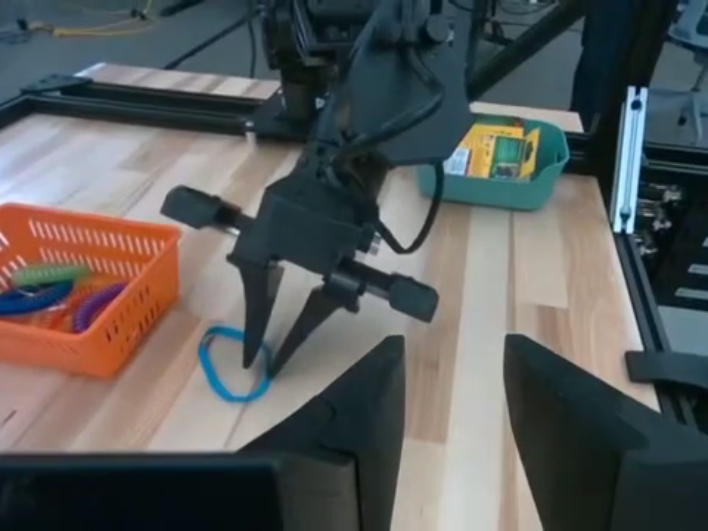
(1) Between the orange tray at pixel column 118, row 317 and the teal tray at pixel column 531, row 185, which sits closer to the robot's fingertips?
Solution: The orange tray.
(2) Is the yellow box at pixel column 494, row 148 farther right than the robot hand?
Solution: Yes.
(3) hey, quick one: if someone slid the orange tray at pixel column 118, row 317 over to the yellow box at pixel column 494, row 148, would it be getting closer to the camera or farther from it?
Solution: Farther.
